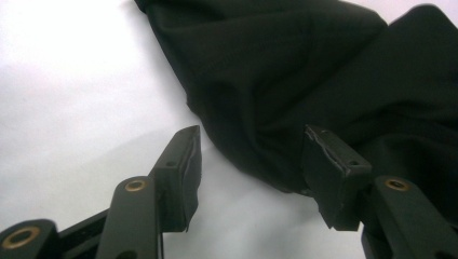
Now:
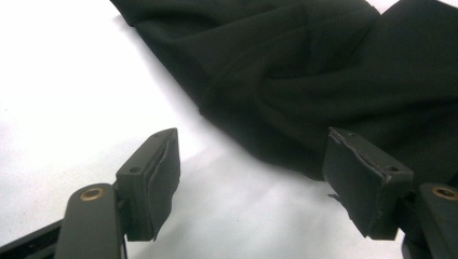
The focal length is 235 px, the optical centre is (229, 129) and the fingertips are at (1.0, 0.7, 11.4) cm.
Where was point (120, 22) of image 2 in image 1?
[127, 8]
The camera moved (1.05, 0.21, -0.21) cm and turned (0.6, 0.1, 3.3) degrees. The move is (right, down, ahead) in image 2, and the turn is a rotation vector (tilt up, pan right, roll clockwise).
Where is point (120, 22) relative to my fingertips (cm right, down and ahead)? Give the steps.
Same point in image 1: (127, 8)
Lens distortion: small
Corrected for the turn = (127, 8) rotated by (-0.6, -0.1, -3.3) degrees = (120, 17)
Disparity in y = 17 − 22 = -5 px, too small to triangulate
Depth by eye ≈ 16.4 cm
Right of the camera ≈ -7.7 cm
Down from the camera ≈ -7.6 cm
Offset = (right, down, depth) − fingertips = (-7.7, -7.6, 16.4) − (1.0, 0.7, 11.4) = (-8.7, -8.3, 5.0) cm
Would closing now pinch that exact spot? no
